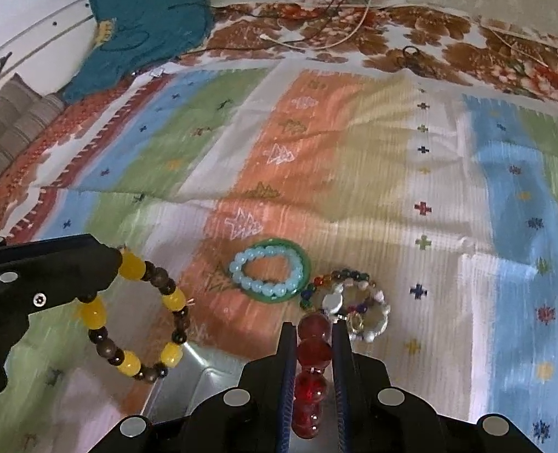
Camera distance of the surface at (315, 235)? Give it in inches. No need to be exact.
Roughly 14 inches.

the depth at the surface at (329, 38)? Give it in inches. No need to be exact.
Roughly 28 inches.

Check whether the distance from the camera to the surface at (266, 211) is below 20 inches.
Yes.

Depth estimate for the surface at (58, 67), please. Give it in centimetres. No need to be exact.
Roughly 79 centimetres.

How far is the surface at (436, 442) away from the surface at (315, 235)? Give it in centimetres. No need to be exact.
Roughly 30 centimetres.

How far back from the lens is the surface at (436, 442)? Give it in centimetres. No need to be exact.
Roughly 5 centimetres.

